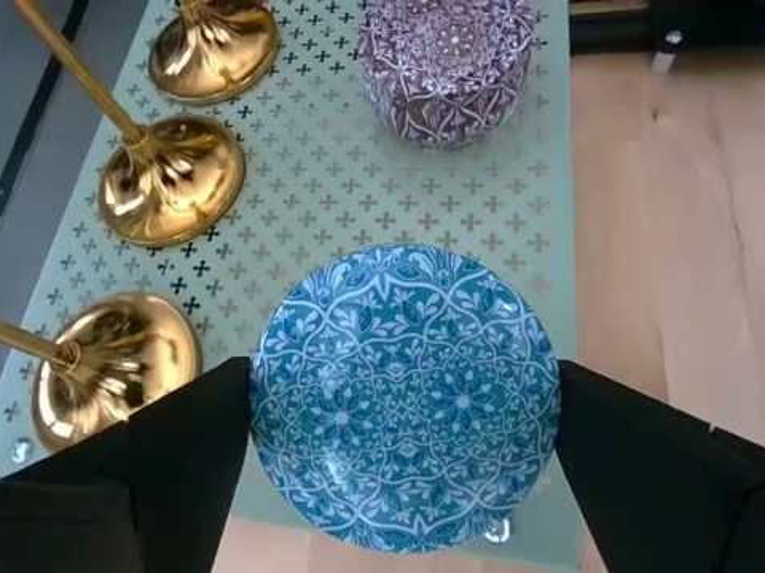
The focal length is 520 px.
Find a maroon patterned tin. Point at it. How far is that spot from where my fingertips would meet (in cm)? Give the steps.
Where the fingertips would meet: pixel (398, 382), depth ~ 11.0 cm
Maroon patterned tin: pixel (450, 64), depth ~ 17.2 cm
Forward = object depth - fingertip depth = 17.2 - 11.0 = 6.2 cm
Right of the fingertips ~ 2.3 cm
Down from the fingertips ~ -9.5 cm
Total distance = sqrt(forward**2 + right**2 + down**2) = sqrt(6.2**2 + 2.3**2 + (-9.5)**2) = 11.6 cm
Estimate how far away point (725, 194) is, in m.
0.32
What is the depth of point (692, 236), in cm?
30.9
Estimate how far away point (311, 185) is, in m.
0.21
